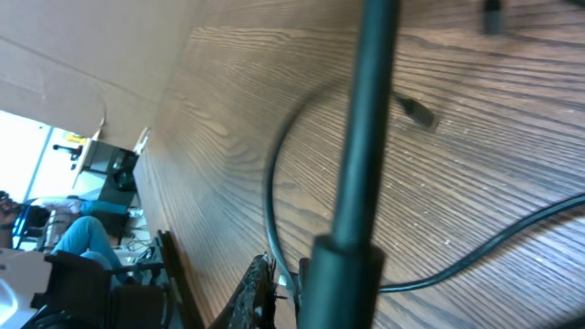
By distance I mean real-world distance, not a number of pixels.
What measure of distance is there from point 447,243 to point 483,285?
27 millimetres

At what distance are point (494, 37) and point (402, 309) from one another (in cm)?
18.4

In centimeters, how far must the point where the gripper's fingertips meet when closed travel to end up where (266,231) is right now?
21.8

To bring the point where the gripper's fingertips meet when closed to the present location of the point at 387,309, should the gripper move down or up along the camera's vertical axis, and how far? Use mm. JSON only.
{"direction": "down", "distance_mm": 60}

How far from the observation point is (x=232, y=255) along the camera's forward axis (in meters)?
0.341

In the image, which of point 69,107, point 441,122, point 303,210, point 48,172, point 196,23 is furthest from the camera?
point 48,172

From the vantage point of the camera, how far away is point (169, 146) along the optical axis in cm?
63.6

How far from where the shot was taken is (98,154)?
2.703 m

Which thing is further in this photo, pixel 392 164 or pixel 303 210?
pixel 303 210

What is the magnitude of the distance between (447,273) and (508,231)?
40mm

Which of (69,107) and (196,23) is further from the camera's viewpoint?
(196,23)

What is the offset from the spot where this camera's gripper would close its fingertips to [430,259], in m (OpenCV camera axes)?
(0.086, 0.024, 0.087)

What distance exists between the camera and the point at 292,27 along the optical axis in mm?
391

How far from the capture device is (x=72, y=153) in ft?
8.684

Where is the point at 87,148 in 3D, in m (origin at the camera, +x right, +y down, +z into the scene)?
(-1.817, -0.131, 2.639)

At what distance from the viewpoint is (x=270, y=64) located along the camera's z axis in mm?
405

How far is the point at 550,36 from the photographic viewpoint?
6.58 inches

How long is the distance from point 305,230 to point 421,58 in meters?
0.171

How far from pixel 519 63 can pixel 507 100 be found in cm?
2.3

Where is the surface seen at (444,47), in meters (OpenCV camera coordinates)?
(0.113, -0.085, 0.215)

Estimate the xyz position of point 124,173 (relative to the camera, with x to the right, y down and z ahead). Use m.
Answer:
(-1.559, 0.095, 2.786)

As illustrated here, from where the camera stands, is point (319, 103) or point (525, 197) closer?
point (525, 197)

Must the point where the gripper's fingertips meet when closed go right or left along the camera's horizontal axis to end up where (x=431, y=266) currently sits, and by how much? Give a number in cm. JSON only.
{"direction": "right", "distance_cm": 8.7}

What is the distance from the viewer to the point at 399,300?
0.615 ft

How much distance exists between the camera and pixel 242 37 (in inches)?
19.96

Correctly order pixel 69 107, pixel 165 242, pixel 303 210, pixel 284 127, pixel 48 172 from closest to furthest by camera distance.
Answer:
pixel 303 210
pixel 284 127
pixel 165 242
pixel 69 107
pixel 48 172

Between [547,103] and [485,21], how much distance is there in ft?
0.242
